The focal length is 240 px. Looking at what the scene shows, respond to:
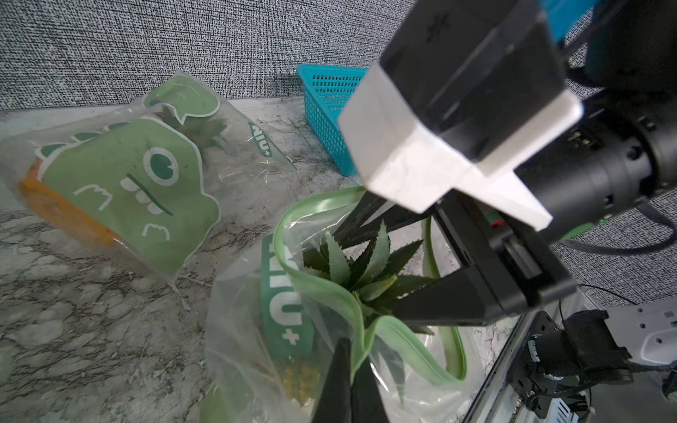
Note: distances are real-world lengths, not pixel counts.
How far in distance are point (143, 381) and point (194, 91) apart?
0.350 metres

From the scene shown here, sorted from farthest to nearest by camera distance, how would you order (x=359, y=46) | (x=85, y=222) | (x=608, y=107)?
(x=359, y=46) → (x=85, y=222) → (x=608, y=107)

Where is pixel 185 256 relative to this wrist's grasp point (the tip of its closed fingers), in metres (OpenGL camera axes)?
(-0.192, 0.004, -0.187)

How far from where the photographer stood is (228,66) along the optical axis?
511mm

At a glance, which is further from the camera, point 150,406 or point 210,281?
point 210,281

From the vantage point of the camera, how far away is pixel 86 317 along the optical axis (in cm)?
25.4

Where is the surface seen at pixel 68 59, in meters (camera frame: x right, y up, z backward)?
(-0.448, 0.235, -0.381)

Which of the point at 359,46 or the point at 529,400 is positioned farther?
the point at 359,46

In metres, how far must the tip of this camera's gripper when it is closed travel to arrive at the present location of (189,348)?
0.268

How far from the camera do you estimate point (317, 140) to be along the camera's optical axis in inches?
21.50

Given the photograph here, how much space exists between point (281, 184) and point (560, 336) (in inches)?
21.07

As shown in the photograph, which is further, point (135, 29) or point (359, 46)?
point (359, 46)

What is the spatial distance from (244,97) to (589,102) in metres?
0.614

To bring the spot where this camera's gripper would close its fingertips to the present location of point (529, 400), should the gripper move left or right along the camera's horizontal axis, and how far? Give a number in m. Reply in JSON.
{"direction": "right", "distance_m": 0.290}

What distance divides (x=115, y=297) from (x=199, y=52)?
1.446 ft

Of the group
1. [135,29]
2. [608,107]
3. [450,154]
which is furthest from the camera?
[135,29]

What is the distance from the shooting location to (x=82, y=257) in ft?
0.916

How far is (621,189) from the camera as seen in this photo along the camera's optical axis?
4.24 inches

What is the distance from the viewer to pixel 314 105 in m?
0.495

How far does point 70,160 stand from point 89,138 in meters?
0.031

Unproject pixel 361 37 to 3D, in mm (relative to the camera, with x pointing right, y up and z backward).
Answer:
(41, 461, -654)

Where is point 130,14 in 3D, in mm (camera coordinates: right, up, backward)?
(-357, 310, -390)

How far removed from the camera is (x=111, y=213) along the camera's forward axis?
0.773 ft

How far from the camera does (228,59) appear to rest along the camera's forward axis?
19.77 inches

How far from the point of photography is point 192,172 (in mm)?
325

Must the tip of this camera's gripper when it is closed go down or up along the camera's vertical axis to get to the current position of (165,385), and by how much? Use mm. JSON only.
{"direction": "down", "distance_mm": 117}

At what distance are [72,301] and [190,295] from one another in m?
0.109
